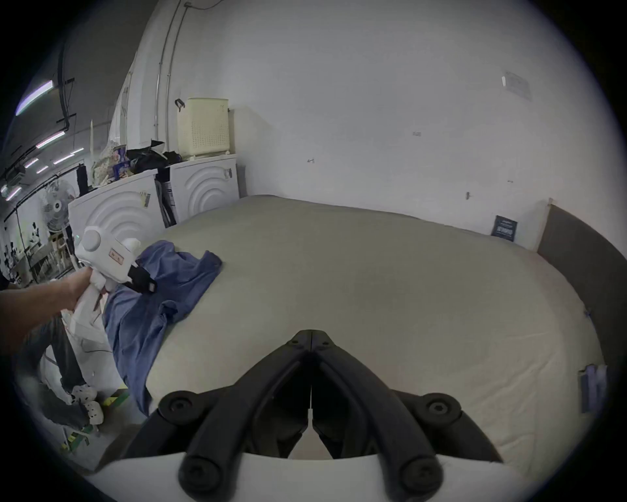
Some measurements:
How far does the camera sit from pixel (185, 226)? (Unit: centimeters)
80.4 centimeters
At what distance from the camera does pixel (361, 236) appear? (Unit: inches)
26.5 inches
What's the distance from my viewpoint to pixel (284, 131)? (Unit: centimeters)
110.3 centimeters
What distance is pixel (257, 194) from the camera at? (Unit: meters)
1.348 meters
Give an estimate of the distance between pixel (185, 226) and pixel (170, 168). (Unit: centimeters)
40.2 centimeters
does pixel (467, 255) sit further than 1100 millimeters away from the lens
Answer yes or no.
No
